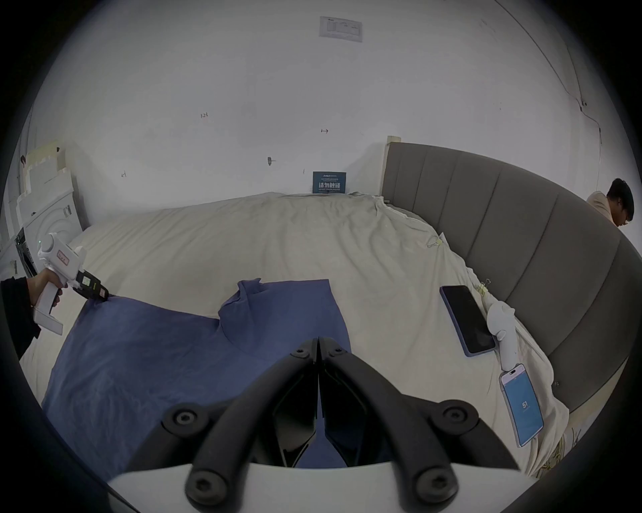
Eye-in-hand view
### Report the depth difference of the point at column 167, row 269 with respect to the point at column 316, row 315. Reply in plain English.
The difference in camera distance, the point at column 167, row 269 minus the point at column 316, row 315, is 71 millimeters.

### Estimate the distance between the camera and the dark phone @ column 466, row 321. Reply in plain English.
The distance from the camera to the dark phone @ column 466, row 321 is 280 millimeters.

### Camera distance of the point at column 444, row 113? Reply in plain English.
The point at column 444, row 113 sits 776 millimeters from the camera.

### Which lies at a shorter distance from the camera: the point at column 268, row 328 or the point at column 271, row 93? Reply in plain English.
Checking the point at column 268, row 328 against the point at column 271, row 93, the one with less depth is the point at column 268, row 328.

